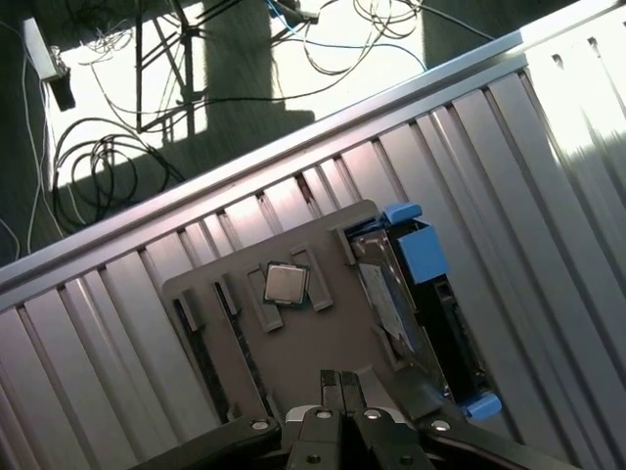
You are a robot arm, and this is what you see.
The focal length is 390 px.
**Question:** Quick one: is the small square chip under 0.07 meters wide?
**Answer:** yes

